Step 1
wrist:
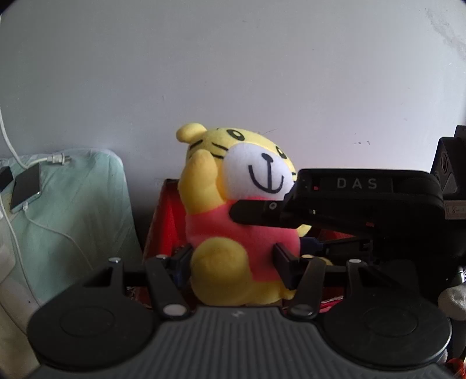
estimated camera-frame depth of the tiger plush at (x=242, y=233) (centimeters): 14.5
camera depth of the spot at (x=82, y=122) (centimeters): 36.5
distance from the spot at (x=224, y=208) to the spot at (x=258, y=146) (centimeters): 5.8
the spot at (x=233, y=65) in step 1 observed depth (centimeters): 31.7
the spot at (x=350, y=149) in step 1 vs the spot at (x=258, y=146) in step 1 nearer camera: spot at (x=258, y=146) in step 1
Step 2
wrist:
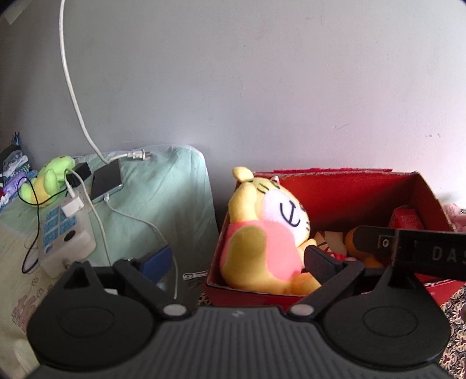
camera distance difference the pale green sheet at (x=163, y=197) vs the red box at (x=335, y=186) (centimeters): 6.3
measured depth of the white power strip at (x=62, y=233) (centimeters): 23.5
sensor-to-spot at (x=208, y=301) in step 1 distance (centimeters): 13.2
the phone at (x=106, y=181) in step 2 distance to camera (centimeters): 41.0
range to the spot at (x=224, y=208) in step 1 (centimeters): 15.2
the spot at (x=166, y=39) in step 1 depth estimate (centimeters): 28.5
